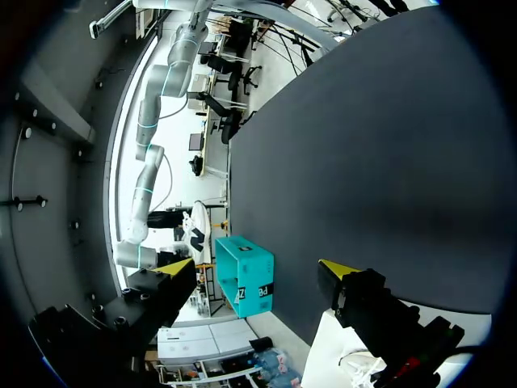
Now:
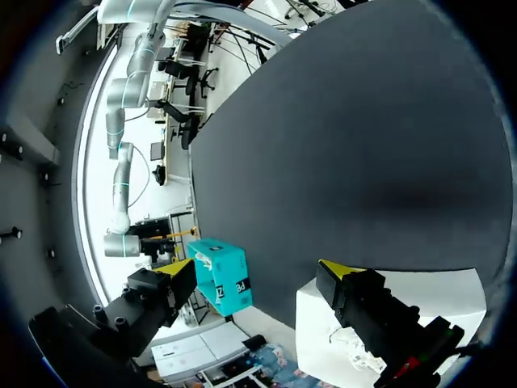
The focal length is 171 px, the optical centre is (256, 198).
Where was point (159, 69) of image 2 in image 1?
[201, 62]
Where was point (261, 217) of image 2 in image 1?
[296, 225]
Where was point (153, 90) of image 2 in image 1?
[195, 82]
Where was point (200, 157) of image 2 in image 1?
[238, 155]
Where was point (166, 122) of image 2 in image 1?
[207, 115]
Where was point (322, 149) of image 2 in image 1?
[370, 163]
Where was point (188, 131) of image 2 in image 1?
[229, 126]
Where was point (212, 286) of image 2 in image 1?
[235, 285]
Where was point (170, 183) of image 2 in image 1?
[206, 175]
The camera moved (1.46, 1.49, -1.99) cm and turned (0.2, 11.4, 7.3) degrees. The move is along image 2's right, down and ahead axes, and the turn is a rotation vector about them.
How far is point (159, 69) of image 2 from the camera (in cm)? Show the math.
Match in image 1: (201, 62)
Lens distortion: too large to triangulate
Depth by eye ~ 212.4 cm
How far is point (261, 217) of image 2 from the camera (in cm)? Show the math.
Match in image 1: (296, 225)
Lens distortion: small
Corrected for the turn = (296, 225) rotated by (-0.2, -11.4, -7.3) degrees = (264, 222)
Parallax in y = 222 - 217 = 5 px, too small to triangulate
Depth by eye ~ 58.0 cm
